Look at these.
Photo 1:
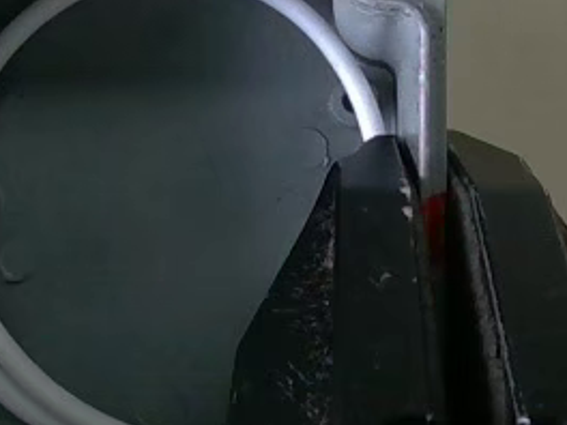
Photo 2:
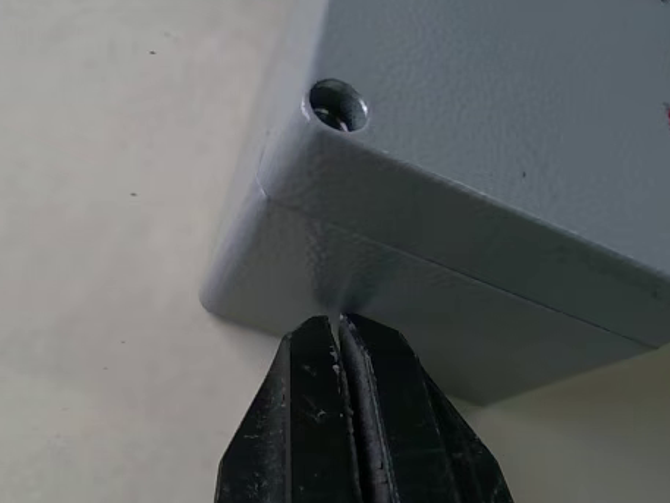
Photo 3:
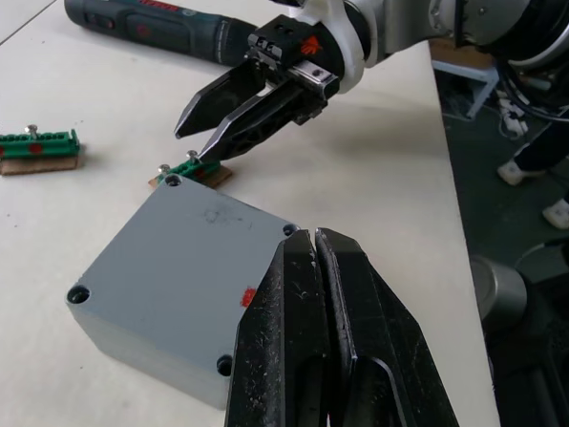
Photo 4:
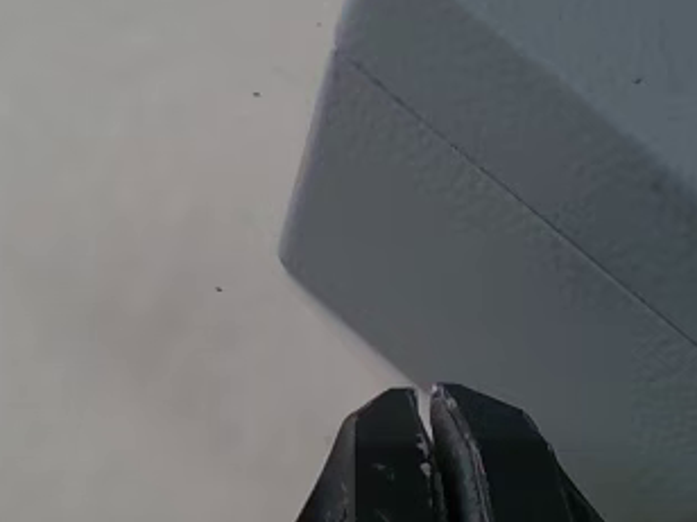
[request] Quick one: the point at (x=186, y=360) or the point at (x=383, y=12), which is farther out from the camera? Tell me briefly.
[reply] The point at (x=186, y=360) is the more distant one.
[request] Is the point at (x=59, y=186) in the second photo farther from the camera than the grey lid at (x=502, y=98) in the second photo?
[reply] yes
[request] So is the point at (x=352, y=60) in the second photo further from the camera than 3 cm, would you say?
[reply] yes
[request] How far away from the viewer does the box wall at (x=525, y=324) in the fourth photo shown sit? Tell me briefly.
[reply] Approximately 10.7 cm.
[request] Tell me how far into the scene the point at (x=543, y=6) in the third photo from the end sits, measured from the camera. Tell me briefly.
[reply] Roughly 10.2 cm.
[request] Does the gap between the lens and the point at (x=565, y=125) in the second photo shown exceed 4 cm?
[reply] yes
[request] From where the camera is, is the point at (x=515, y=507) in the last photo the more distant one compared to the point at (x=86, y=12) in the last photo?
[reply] no
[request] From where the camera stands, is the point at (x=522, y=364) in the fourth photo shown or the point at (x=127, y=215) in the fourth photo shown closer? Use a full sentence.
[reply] The point at (x=522, y=364) in the fourth photo shown is in front.
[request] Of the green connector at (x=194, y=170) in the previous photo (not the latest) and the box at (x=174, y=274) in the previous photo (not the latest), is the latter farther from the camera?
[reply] no
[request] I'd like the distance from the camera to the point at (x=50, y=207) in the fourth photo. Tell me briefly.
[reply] About 13.3 cm from the camera.
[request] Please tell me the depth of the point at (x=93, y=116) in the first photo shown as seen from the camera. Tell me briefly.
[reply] 11.6 cm, roughly.
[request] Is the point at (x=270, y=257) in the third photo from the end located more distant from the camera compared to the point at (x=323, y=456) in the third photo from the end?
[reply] yes
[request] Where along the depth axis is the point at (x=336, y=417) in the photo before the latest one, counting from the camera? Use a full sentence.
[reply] The camera is 6.3 cm from the point at (x=336, y=417) in the photo before the latest one.
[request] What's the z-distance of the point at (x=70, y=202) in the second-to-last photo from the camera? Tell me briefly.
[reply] Approximately 22.8 cm.
